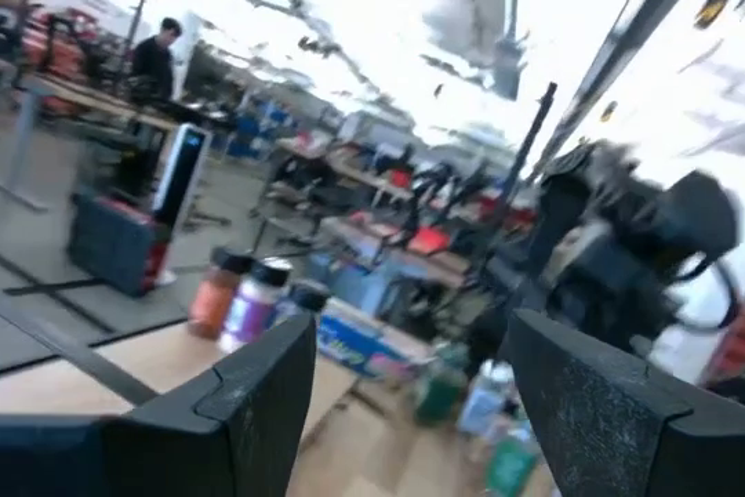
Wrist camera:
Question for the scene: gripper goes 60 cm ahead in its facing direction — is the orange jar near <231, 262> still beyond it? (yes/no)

no

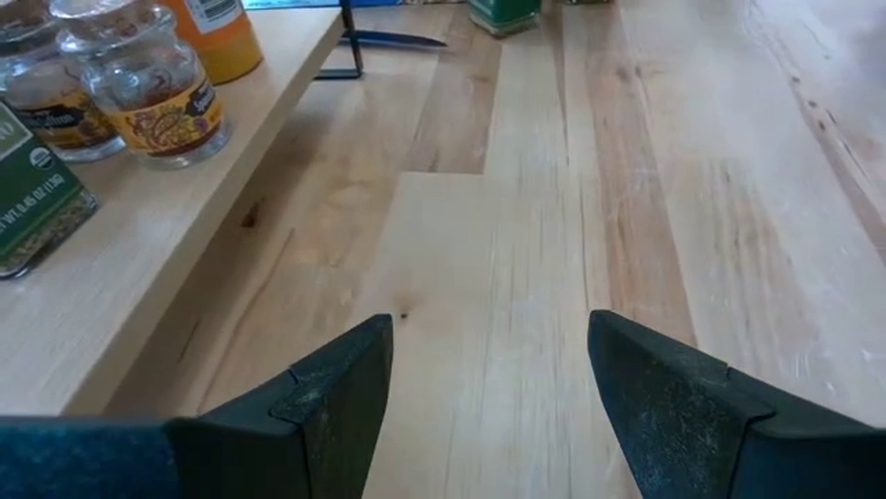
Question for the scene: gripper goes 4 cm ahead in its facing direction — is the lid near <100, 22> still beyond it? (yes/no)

yes

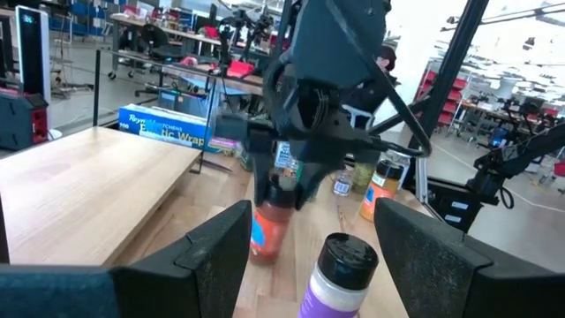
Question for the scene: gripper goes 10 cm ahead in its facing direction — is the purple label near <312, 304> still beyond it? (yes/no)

no

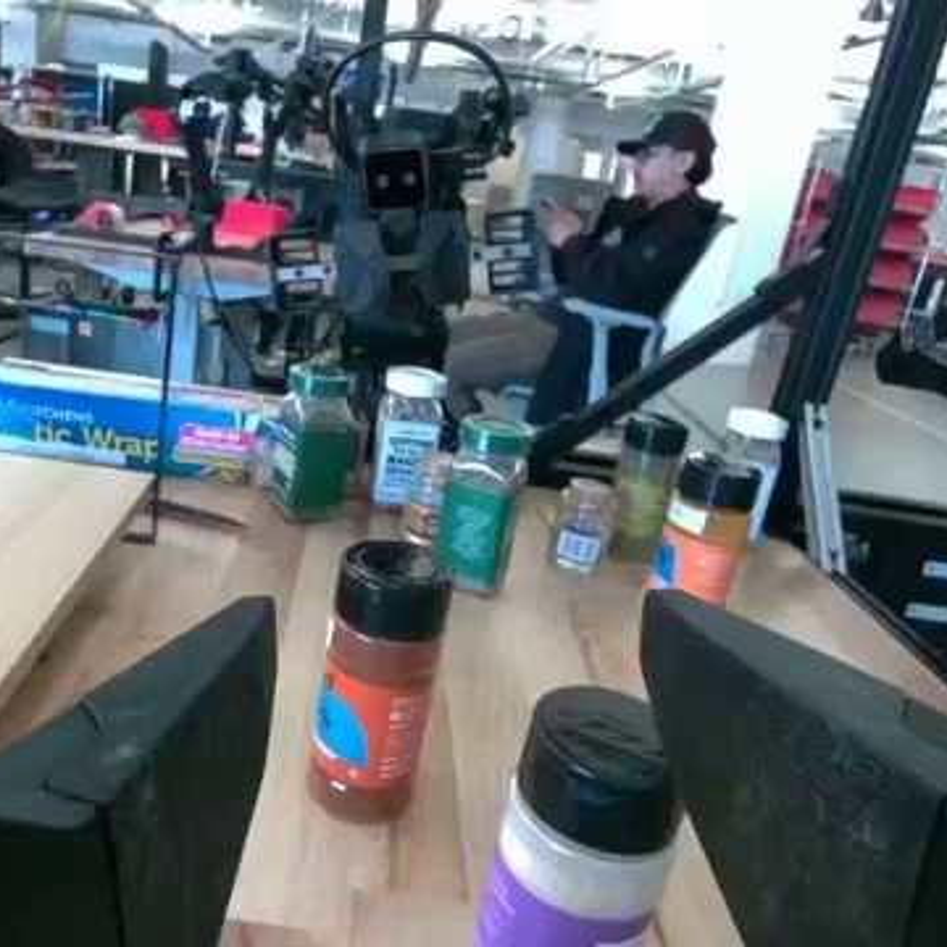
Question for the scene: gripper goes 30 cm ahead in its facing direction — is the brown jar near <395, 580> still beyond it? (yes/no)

no

